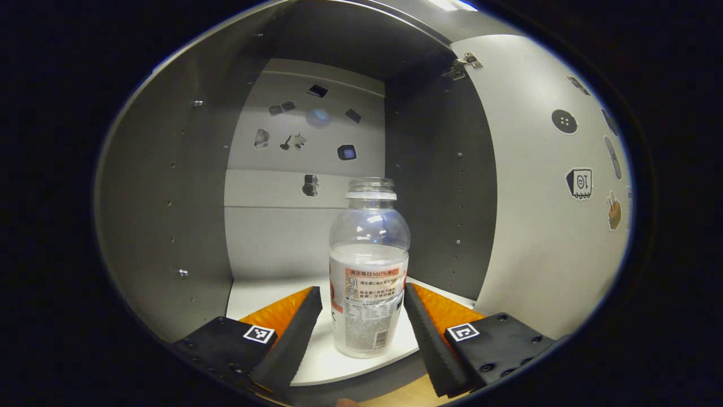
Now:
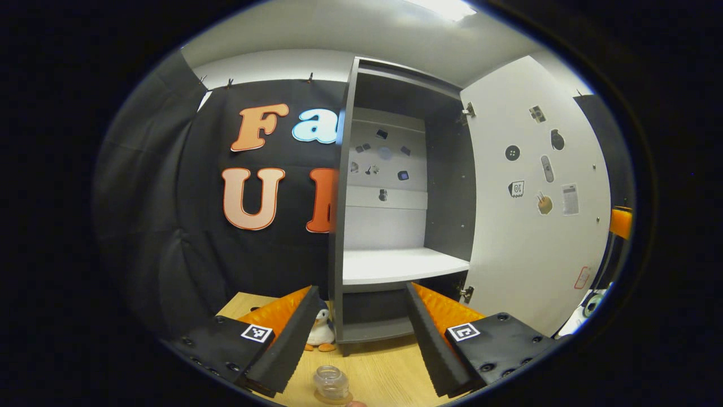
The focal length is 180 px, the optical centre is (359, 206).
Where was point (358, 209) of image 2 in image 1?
[264, 212]
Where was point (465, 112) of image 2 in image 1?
[462, 61]
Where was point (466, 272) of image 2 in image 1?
hidden
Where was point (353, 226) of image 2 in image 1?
[252, 242]
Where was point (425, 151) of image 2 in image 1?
[384, 120]
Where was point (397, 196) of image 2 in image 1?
[335, 188]
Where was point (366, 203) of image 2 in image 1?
[279, 201]
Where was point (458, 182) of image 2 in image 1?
[450, 164]
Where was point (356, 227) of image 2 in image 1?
[259, 244]
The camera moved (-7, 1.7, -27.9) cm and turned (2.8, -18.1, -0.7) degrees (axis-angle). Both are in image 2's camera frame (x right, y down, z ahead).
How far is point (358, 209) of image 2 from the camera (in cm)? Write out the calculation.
Match in image 1: (264, 212)
Lens distortion: too large to triangulate
Estimated depth ≈ 61.8 cm
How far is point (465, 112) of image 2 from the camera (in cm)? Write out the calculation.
Match in image 1: (462, 61)
Lens distortion: too large to triangulate
Estimated depth ≈ 41.1 cm
